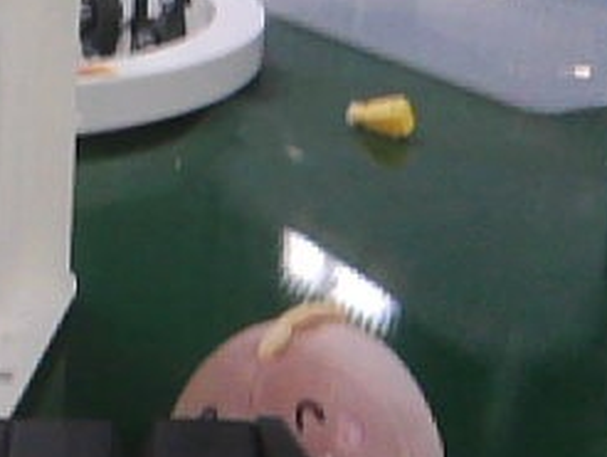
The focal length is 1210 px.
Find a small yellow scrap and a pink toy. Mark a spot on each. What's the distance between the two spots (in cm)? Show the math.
Small yellow scrap: at (386, 114), depth ≈ 80.3 cm
Pink toy: at (309, 371), depth ≈ 35.0 cm
Gap across the image ≈ 15.4 cm
Depth gap = 80.3 - 35.0 = 45.3 cm
Total distance = sqrt(gap across the image^2 + depth gap^2) = sqrt(15.4^2 + 45.3^2) = 47.8 cm
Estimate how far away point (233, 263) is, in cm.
60.0
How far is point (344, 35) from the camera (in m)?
1.046
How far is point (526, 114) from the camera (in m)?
0.863
